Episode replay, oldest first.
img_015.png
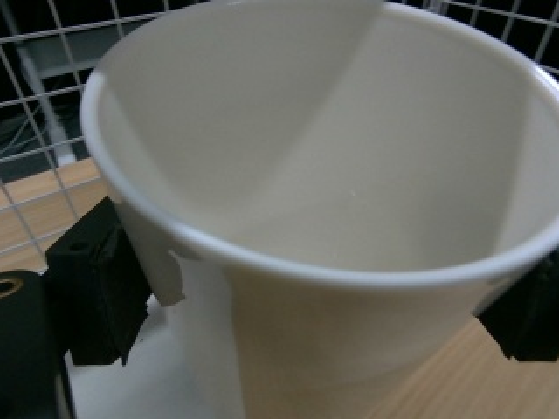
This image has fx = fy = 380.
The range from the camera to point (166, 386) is 0.165 meters.
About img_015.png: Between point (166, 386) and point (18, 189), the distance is 0.227 meters.
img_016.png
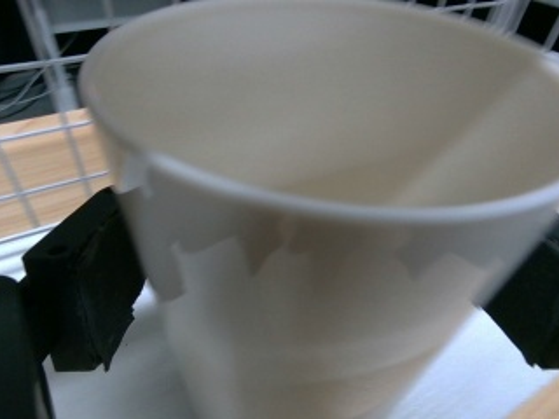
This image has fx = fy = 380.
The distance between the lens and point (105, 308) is 0.075 meters.
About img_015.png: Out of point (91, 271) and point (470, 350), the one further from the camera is point (470, 350).
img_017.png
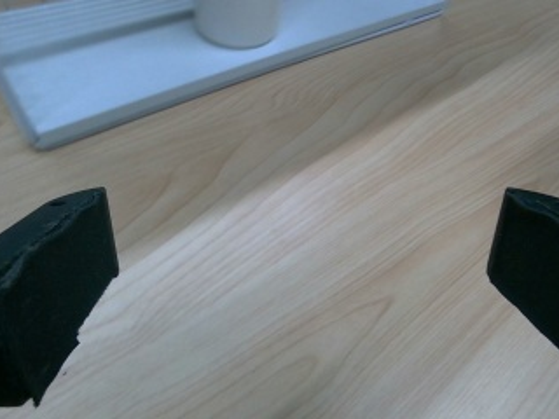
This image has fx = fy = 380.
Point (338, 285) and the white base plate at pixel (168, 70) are 0.184 meters apart.
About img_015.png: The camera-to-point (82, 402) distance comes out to 0.160 meters.
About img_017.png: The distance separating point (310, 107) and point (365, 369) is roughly 0.182 meters.
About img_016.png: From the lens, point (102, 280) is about 0.074 meters away.
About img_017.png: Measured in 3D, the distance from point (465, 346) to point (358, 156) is 0.127 meters.
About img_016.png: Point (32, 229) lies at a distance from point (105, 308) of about 0.137 meters.
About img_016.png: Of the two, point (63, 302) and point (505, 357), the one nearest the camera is point (63, 302).
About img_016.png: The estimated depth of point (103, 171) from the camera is 0.219 meters.
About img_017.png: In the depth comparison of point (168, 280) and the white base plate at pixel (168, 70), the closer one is point (168, 280).
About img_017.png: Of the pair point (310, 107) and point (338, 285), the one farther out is point (310, 107).
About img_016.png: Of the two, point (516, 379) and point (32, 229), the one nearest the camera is point (516, 379).
